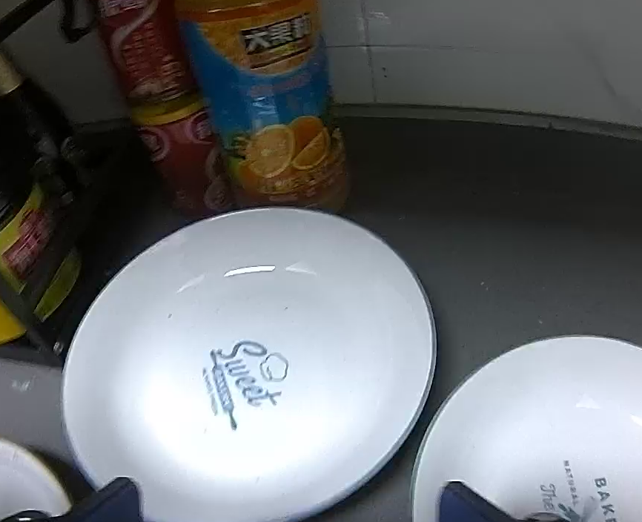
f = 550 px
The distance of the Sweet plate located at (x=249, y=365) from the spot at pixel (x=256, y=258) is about 0.068 m.
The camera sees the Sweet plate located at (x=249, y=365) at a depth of 0.300 m.
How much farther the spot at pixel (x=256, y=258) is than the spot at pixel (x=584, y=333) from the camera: 0.045 m.
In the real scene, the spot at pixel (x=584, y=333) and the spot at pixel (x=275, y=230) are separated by 0.191 m, point to point.
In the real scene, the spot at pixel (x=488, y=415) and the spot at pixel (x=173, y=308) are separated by 0.191 m, point to point.
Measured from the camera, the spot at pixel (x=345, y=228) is 0.316 m away.
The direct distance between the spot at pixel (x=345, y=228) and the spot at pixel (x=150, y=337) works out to 0.130 m.
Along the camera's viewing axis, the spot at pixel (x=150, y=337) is 0.310 m out.
